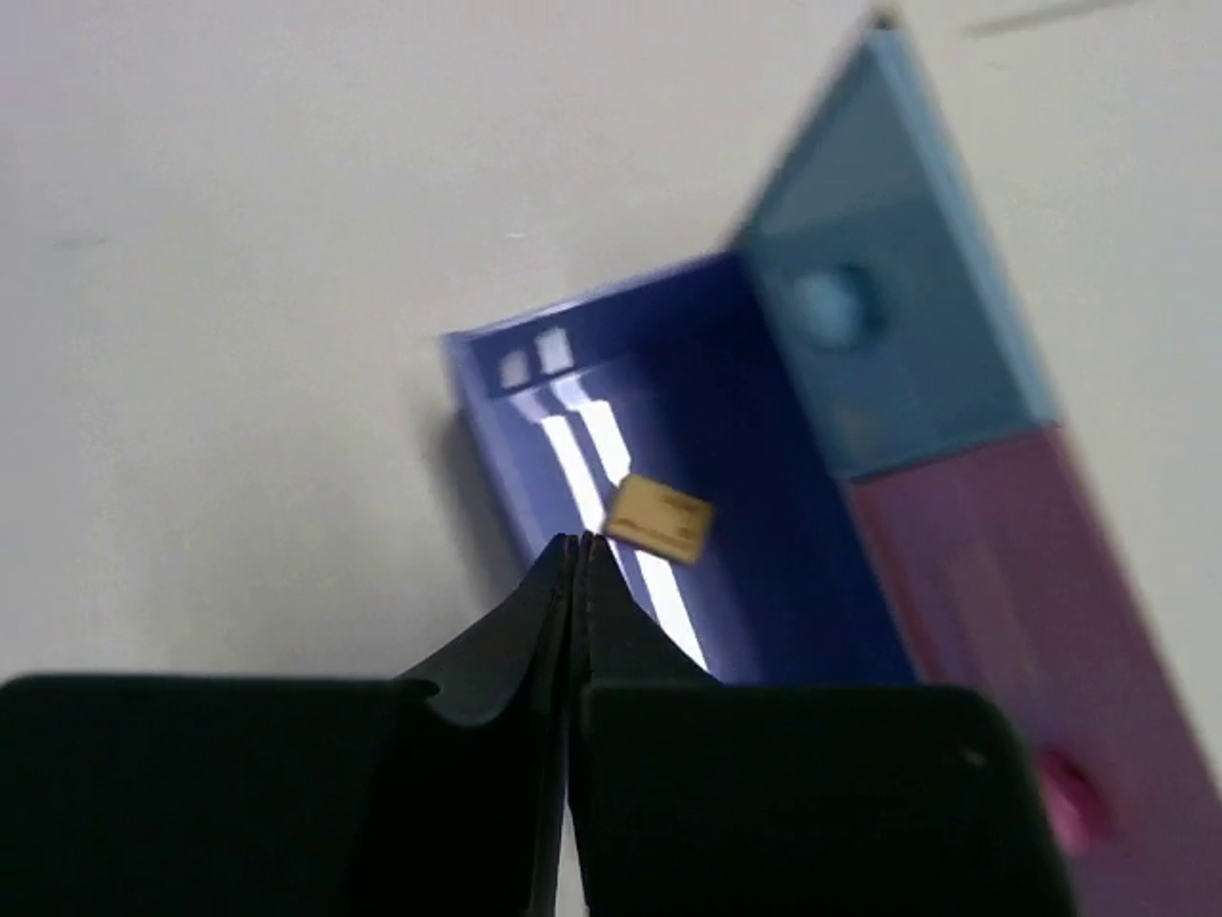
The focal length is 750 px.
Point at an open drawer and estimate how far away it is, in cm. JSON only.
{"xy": [764, 461], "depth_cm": 27.6}
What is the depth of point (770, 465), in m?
0.276
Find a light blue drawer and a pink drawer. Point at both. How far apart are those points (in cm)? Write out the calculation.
Light blue drawer: pixel (898, 325), depth ≈ 14.7 cm
Pink drawer: pixel (993, 595), depth ≈ 15.2 cm
Gap in the image plane ≈ 5.8 cm
Depth gap = 15.2 − 14.7 = 0.5 cm
Distance = √(gap in the image plane² + depth gap²) = √(5.8² + 0.5²) = 5.8 cm
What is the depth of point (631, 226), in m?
0.285
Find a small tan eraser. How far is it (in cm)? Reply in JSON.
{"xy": [659, 518], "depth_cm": 25.1}
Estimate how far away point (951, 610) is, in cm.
16.9
